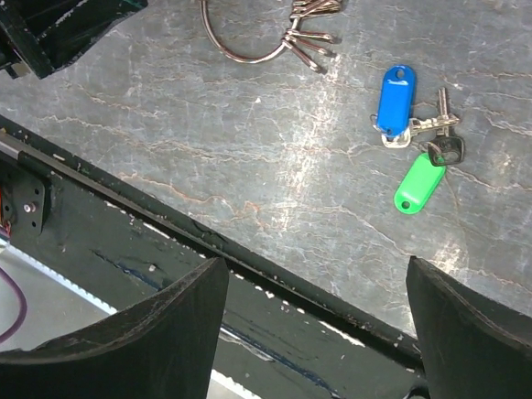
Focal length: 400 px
Cutting the print down the middle and keeping only the left piece, would you still have most of the blue-tagged key at <396, 93>? -> No
Which way should the camera turn, right or left, for the green-tagged key at <424, 176> to still be visible after whatever is at the centre of the current view has left the frame? -> Right
